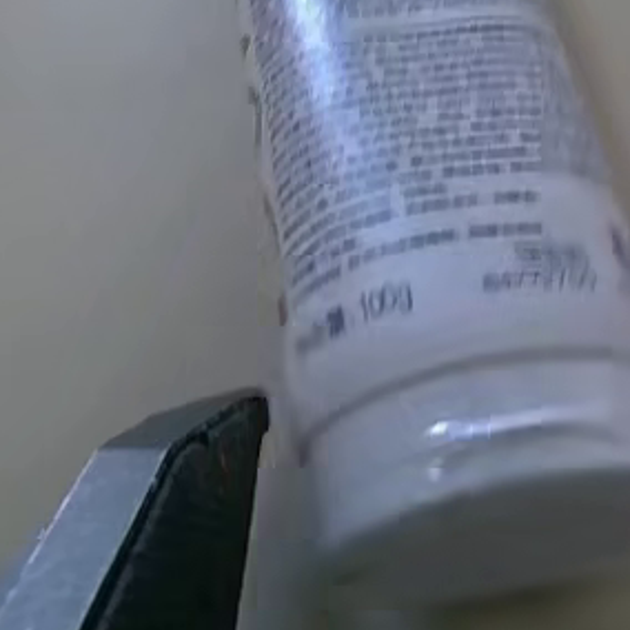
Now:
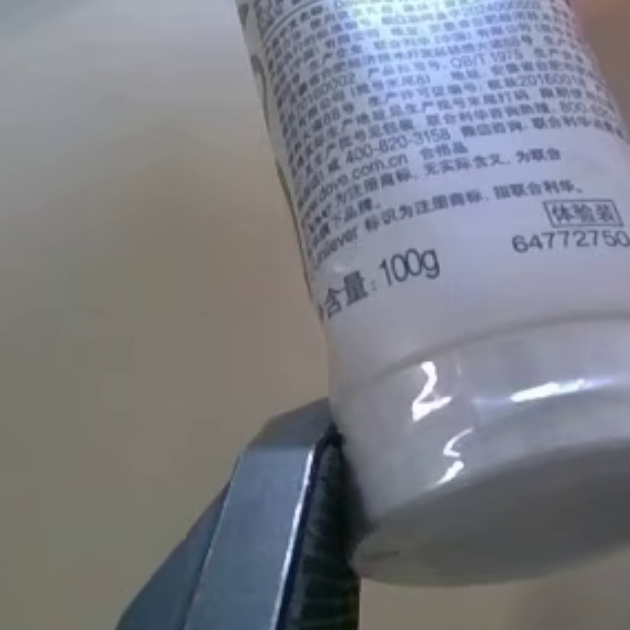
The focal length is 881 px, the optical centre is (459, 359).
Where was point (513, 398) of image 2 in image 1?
moved
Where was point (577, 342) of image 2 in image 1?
moved
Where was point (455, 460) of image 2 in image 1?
moved
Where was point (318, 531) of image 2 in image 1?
on the gripper
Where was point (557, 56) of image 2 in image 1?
moved
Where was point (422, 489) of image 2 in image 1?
moved
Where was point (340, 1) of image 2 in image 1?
moved
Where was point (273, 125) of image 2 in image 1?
moved
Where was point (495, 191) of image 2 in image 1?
moved
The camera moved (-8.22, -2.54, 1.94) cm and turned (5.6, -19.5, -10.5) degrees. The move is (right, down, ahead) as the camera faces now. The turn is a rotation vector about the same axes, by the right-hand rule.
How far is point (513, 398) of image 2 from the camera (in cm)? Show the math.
In image 1: it moved, so can't triangulate
Depth: about 7.2 cm
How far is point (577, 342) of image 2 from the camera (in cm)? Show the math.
In image 1: it moved, so can't triangulate
Depth: about 7.5 cm
